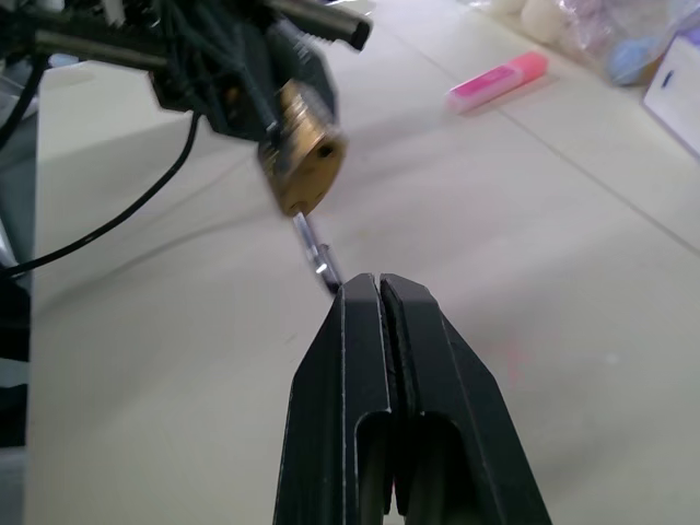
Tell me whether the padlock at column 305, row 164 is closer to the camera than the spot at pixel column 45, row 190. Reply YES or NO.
YES
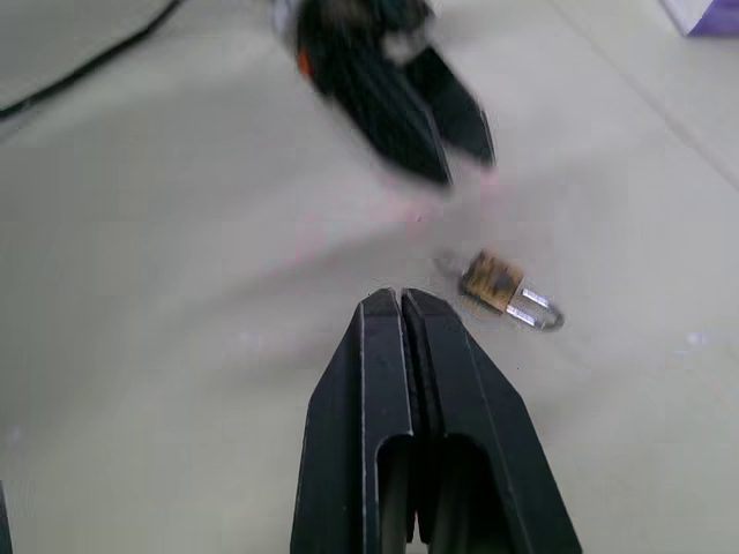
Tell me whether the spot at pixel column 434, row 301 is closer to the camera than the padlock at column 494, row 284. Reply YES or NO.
YES
